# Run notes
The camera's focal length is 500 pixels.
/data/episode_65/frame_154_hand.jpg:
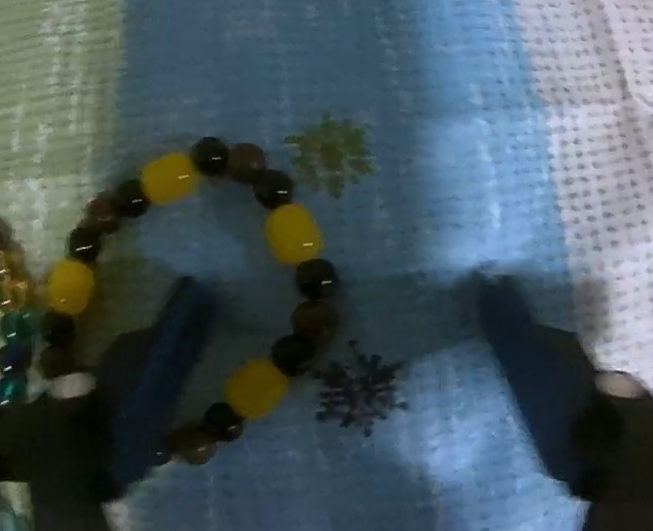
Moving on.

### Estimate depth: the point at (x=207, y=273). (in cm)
12.0 centimetres or so.

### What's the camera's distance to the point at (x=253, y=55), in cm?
I'd say 12.5 centimetres.

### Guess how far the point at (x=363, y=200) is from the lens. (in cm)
Around 12.0 centimetres.

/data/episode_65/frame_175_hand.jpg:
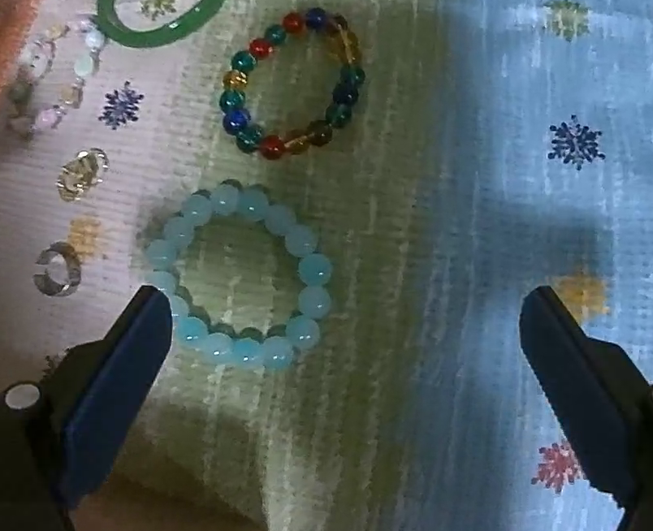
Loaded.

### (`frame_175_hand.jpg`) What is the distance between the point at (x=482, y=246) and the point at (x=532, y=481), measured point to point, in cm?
Estimated: 8.8 centimetres.

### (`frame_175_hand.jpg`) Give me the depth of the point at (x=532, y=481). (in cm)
I'd say 15.4 centimetres.

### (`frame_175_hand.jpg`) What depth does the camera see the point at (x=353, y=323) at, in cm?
It's about 17.4 centimetres away.

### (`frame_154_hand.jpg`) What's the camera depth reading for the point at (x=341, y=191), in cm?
It's 12.1 centimetres away.

